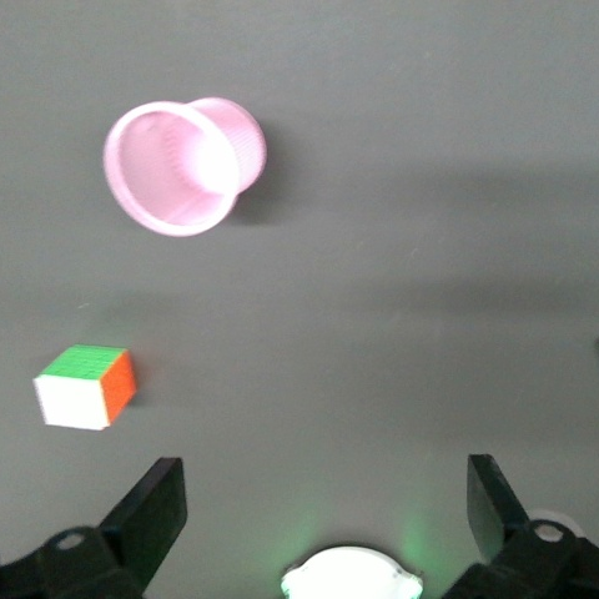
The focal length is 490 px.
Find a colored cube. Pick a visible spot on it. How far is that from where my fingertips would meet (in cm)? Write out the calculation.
Where the fingertips would meet: pixel (327, 487), depth: about 16.4 cm
Colored cube: pixel (85, 384), depth: about 47.6 cm
Ahead = object depth - fingertip depth = 47.6 - 16.4 = 31.2 cm
Right of the fingertips: about -26.0 cm
Down from the fingertips: about 1.7 cm
Straight-line distance = sqrt(ahead^2 + right^2 + down^2) = sqrt(31.2^2 + (-26.0)^2 + 1.7^2) = 40.6 cm
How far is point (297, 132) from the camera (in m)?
0.408
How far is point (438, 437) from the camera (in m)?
0.550
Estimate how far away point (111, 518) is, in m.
0.117
